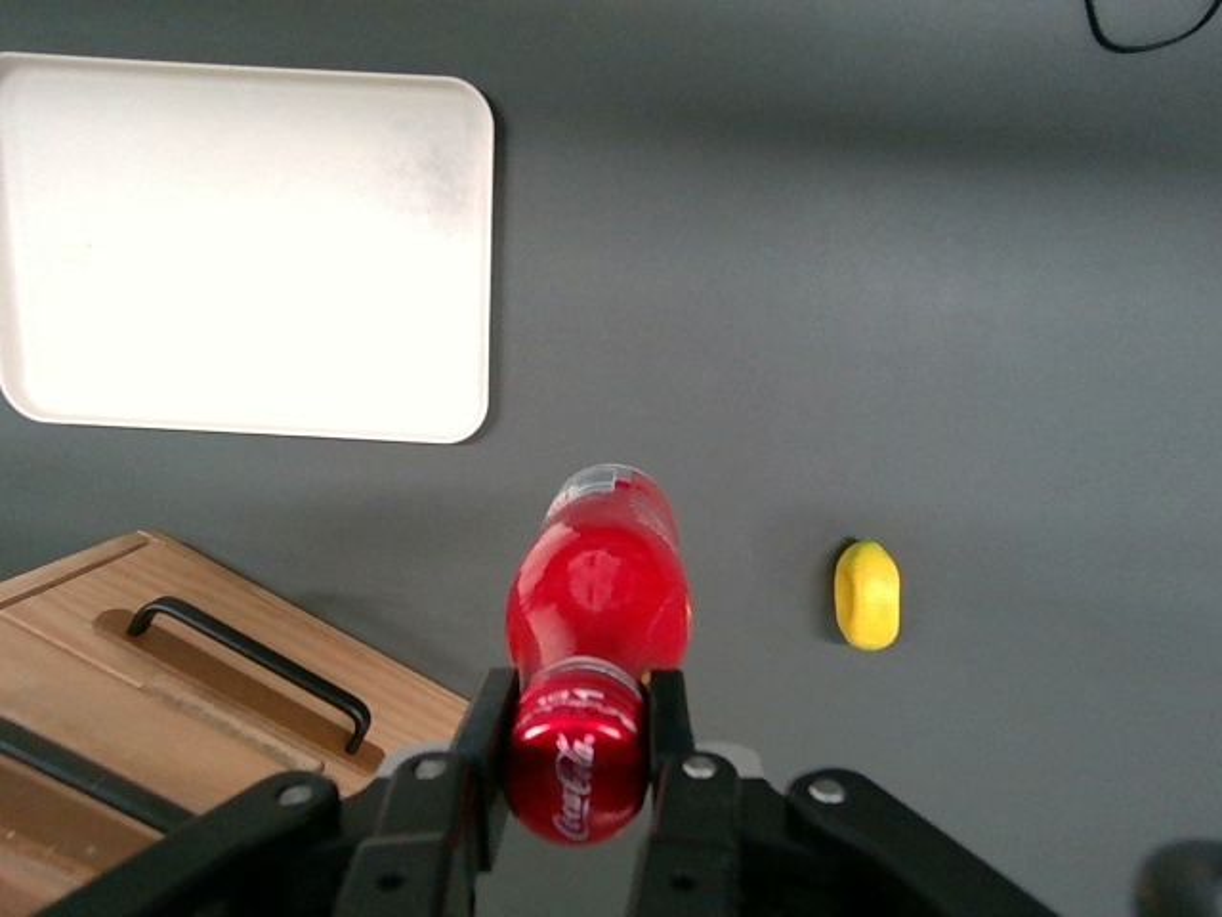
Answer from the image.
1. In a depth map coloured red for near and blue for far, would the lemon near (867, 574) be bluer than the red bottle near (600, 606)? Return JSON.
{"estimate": "yes"}
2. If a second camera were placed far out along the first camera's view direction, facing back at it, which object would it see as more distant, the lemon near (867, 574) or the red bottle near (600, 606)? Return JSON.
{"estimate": "the red bottle"}
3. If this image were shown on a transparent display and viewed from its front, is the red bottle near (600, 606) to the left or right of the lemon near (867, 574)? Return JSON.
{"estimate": "left"}
